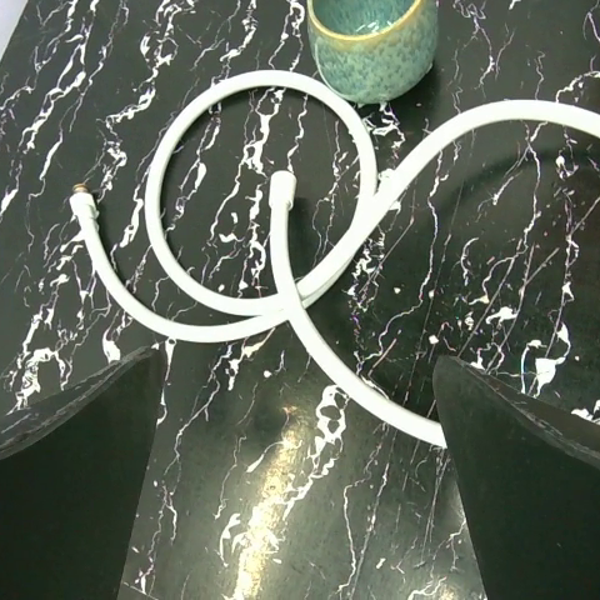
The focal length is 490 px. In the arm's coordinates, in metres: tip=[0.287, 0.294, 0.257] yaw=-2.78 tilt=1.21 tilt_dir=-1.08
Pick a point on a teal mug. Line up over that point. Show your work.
Teal mug: pixel (373, 46)
Spot straight below the gripper: (390, 420)
Error right in the picture: about 0.012 m (measured parallel to the ground, though from here the point appears left of the landing spot)
Error up in the picture: about 0.270 m
Picture right, in the arm's axes = (cos(yaw), sin(yaw)) = (cos(-2.78), sin(-2.78)) = (-0.935, -0.354)
Picture up, in the arm's axes = (-sin(yaw), cos(yaw)) = (0.354, -0.935)
Move = error right * picture right + error up * picture up = 0.012 * (-0.935, -0.354) + 0.270 * (0.354, -0.935) = (0.084, -0.257) m
Target = tip + move = (0.287, 0.294) + (0.084, -0.257) = (0.371, 0.037) m
Distance to move = sqrt(0.084^2 + (-0.257)^2) = 0.270 m
Lined up before moving (within 0.02 m)? 0.270 >= 0.02, so no
